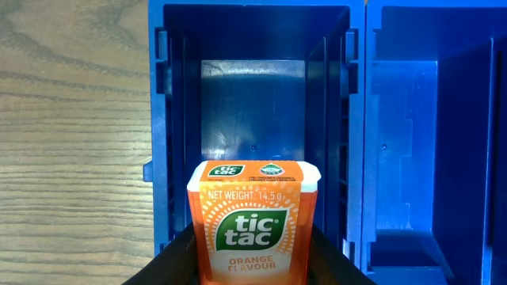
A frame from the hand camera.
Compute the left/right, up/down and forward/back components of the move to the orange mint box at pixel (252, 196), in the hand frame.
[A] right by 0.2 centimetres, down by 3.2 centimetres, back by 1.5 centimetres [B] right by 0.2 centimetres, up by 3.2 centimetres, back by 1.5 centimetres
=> B
